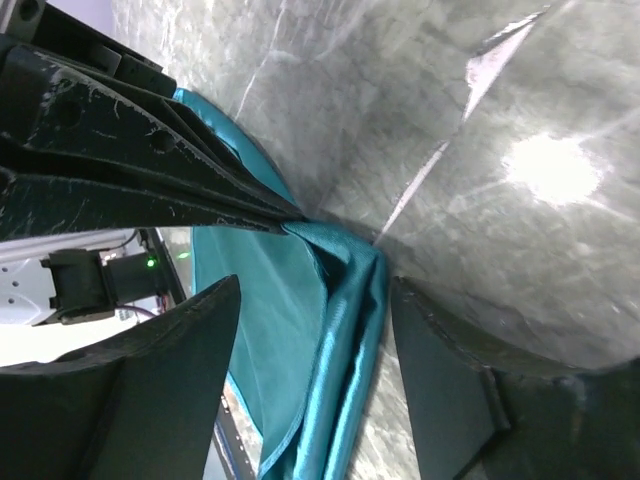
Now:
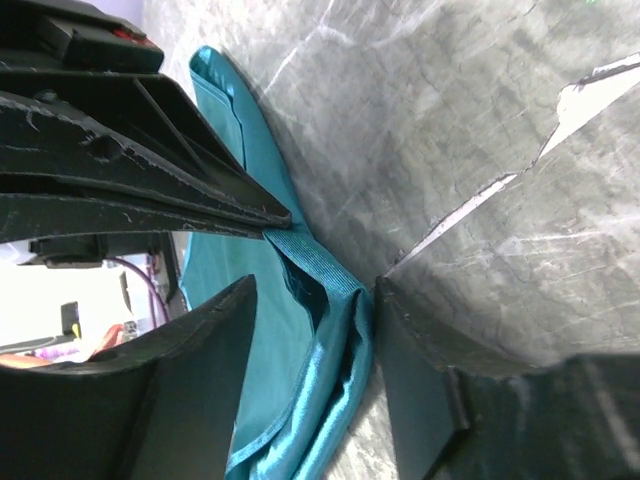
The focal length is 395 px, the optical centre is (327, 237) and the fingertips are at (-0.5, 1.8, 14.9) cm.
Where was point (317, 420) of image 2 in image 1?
[335, 404]
